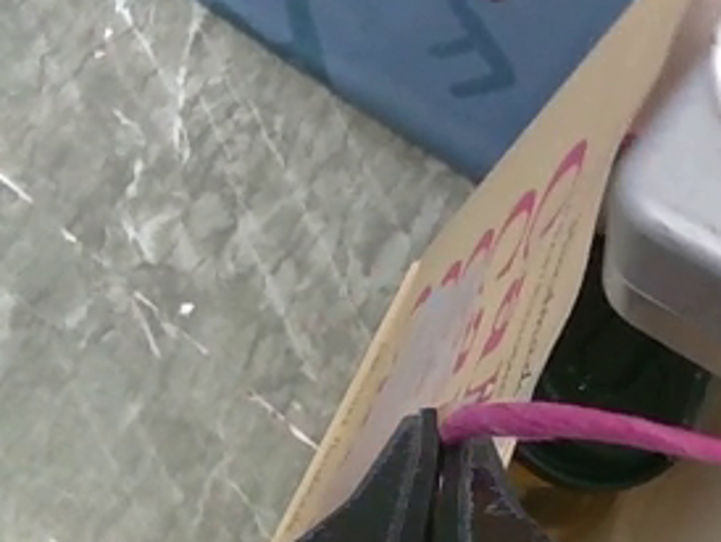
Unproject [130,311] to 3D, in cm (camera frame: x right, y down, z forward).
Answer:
(-9.3, 1.7, 43.5)

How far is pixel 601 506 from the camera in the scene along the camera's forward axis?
1.252 ft

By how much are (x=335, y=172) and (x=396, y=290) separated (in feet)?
0.198

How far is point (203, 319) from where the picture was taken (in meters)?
0.439

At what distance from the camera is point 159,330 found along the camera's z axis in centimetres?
43.5

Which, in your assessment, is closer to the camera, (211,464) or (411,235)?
(211,464)

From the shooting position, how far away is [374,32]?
482mm

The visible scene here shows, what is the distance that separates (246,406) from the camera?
16.93 inches

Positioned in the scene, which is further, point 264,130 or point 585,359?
point 264,130

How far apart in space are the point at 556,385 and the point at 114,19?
10.68 inches

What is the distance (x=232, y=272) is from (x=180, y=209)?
0.116 feet

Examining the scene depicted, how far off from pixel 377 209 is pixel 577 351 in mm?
162

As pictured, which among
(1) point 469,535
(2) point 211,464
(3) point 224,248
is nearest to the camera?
(1) point 469,535

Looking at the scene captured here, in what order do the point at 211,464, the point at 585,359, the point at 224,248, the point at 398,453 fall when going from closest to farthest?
the point at 398,453 → the point at 585,359 → the point at 211,464 → the point at 224,248

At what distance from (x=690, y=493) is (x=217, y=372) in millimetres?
197

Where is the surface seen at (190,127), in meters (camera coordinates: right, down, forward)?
(-0.072, -0.062, 0.465)

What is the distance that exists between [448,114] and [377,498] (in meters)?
0.378

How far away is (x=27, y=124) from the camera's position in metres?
0.454

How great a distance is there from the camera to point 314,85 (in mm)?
482

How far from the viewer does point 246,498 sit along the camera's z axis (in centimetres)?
41.8

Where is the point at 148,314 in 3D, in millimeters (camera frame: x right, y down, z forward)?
(-86, 18, 436)

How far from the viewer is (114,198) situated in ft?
1.476

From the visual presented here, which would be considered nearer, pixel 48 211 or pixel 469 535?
pixel 469 535
